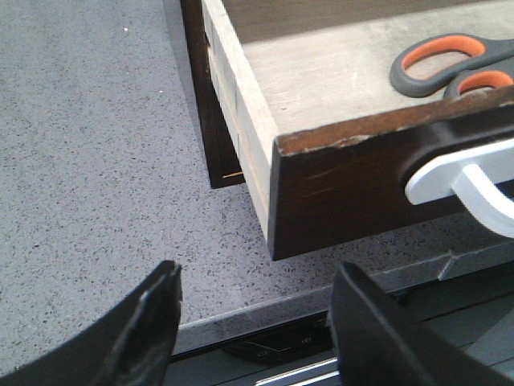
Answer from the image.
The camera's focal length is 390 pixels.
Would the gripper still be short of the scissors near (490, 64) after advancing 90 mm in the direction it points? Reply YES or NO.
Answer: YES
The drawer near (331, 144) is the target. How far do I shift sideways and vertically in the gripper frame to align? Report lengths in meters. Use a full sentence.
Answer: In the tool frame, pointing the fingers straight at the drawer near (331, 144) calls for a shift of 0.026 m to the right and 0.035 m up.
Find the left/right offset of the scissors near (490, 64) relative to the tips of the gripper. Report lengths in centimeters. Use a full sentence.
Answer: To be in line with the scissors near (490, 64), the fingertips should slide 16.1 cm to the right.
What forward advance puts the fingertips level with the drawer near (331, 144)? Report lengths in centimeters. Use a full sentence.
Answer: The forward offset of the drawer near (331, 144) from the gripper's fingertips along the gripper's pointing direction is 3.2 cm.
